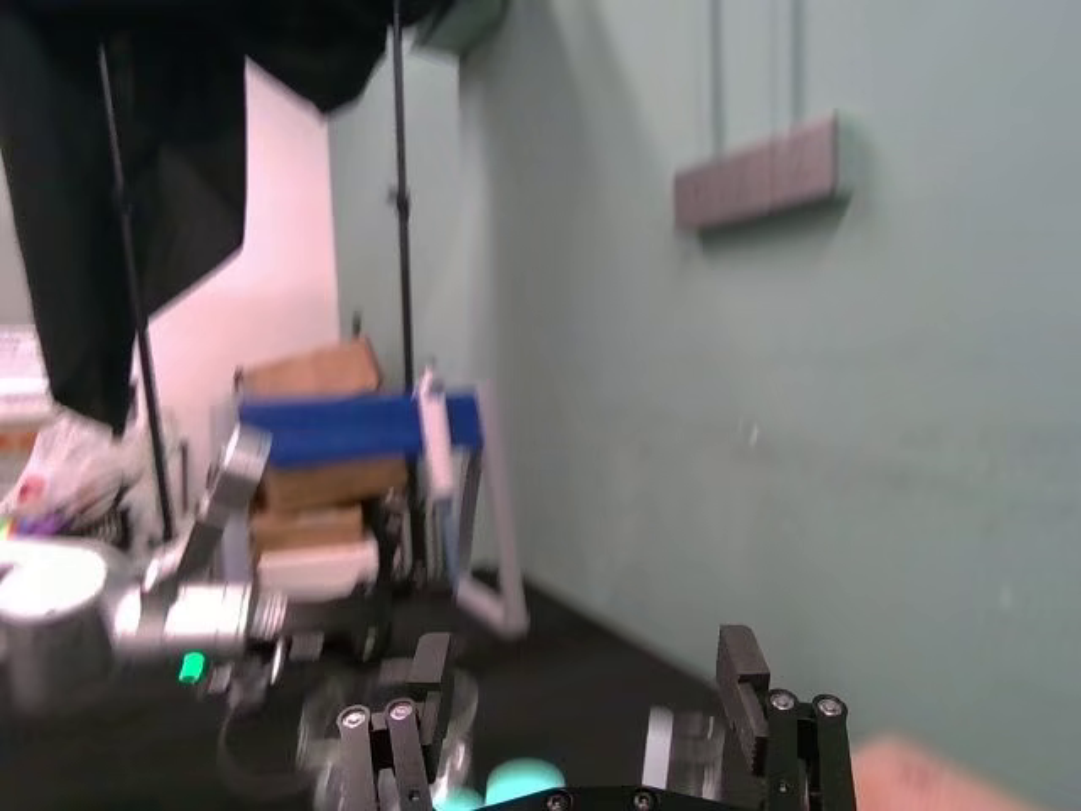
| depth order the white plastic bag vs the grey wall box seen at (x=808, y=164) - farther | the white plastic bag |
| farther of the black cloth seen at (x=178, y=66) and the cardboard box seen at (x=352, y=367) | the cardboard box |
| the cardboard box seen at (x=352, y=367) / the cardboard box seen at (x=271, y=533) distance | 0.504 meters |
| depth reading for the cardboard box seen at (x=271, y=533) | 1.786 meters |
